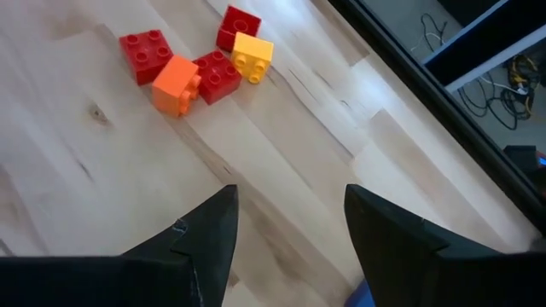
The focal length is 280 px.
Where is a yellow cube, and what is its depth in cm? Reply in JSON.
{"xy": [252, 49], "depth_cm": 22.3}
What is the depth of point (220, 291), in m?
0.080
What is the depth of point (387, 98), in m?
0.301
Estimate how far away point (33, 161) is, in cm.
17.6
